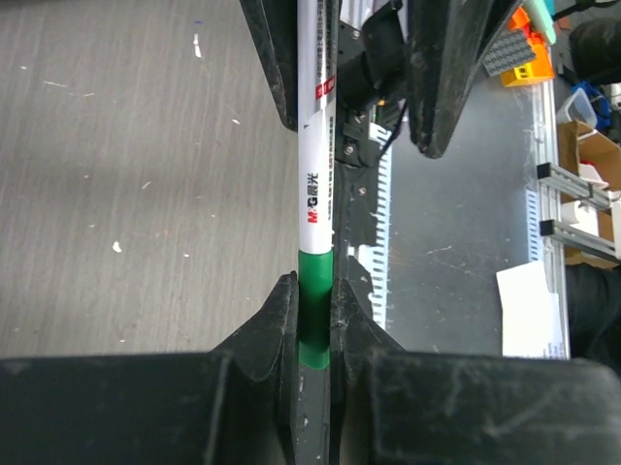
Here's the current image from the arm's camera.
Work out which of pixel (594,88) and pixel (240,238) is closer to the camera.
pixel (240,238)
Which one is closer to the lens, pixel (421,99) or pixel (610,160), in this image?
pixel (421,99)
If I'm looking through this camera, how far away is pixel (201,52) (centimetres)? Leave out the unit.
46
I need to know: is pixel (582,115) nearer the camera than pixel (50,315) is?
Nope
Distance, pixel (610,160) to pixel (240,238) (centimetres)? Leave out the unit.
196
